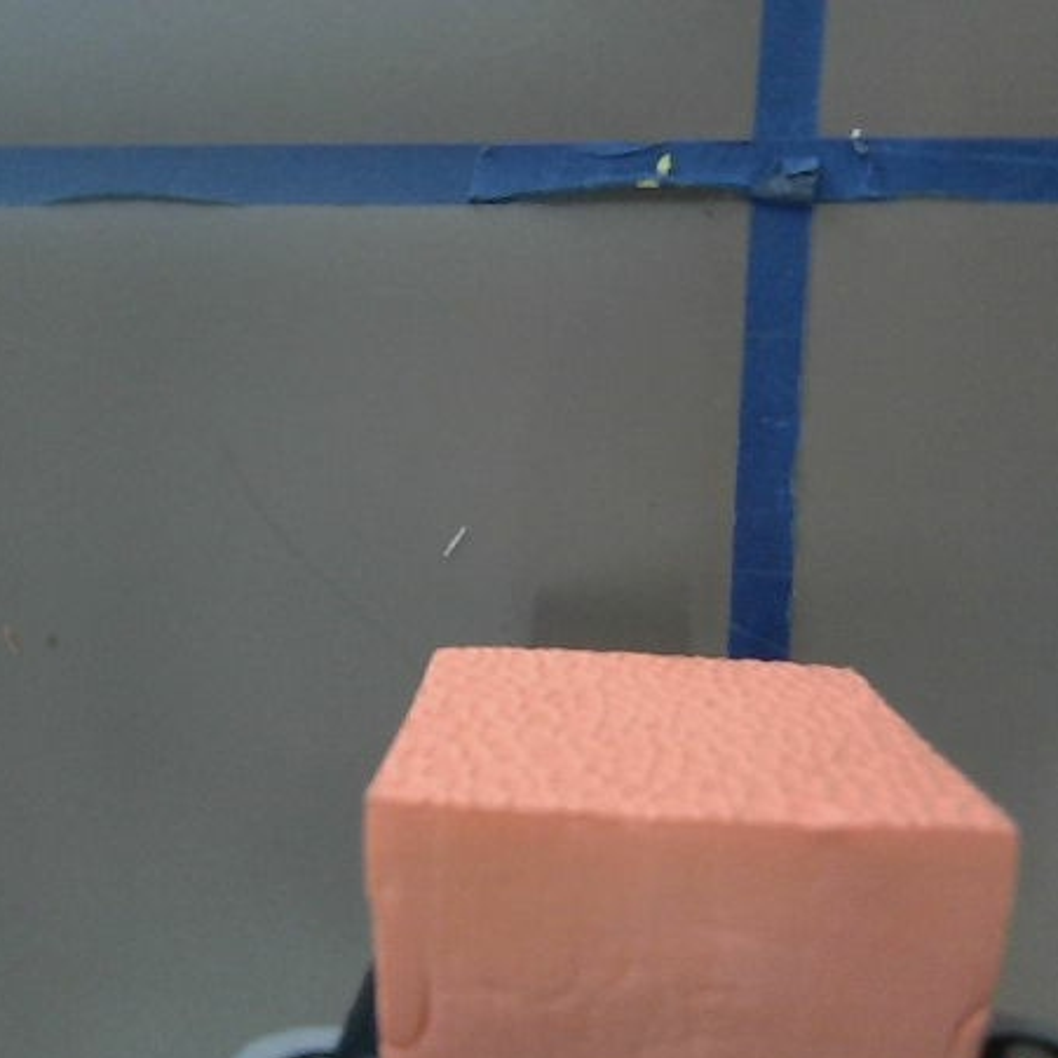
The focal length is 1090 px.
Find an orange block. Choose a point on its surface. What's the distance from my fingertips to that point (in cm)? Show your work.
Where the fingertips would meet: at (634, 959), depth ~ 16.0 cm
Orange block: at (681, 890), depth ~ 9.8 cm
Forward = object depth - fingertip depth = 9.8 - 16.0 = -6.2 cm
Right of the fingertips ~ -0.1 cm
Down from the fingertips ~ -2.9 cm
Straight-line distance = sqrt(forward**2 + right**2 + down**2) = sqrt((-6.2)**2 + (-0.1)**2 + (-2.9)**2) = 6.8 cm
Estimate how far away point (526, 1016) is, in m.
0.101
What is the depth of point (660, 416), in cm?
17.8
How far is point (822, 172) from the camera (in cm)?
17.2
